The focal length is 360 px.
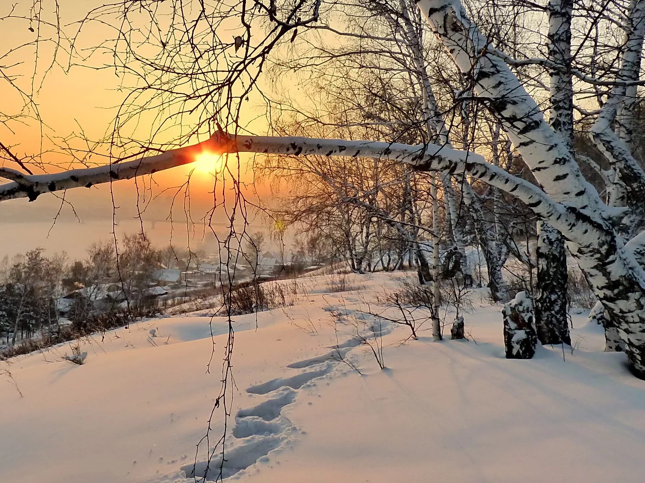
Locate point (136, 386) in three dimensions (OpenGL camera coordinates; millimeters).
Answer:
(-1850, -1445, -3632)

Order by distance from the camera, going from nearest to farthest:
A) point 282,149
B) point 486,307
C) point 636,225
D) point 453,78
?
point 282,149, point 636,225, point 453,78, point 486,307

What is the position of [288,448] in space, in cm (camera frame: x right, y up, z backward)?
(-22, -136, -238)

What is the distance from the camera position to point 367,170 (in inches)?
265

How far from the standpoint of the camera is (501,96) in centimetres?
204

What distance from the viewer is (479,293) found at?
8.64m

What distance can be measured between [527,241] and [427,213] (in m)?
4.57

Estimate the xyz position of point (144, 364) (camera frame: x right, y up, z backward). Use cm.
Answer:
(-209, -145, -427)

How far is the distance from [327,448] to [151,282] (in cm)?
4324

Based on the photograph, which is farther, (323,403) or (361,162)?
(361,162)

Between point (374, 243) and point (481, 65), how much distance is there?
13.1 meters

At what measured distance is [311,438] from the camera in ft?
8.05

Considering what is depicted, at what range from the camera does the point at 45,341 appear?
9.81m

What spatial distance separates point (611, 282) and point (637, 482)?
1265 millimetres

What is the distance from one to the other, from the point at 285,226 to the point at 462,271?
4424 millimetres

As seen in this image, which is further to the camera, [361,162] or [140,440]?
[361,162]

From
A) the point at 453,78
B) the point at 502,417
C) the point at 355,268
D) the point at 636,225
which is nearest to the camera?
the point at 502,417

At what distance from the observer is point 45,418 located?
313 cm

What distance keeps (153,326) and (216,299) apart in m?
8.18

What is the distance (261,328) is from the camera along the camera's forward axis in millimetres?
5846

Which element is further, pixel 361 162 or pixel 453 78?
pixel 361 162

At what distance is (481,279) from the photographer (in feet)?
37.1

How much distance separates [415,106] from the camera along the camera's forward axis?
491cm
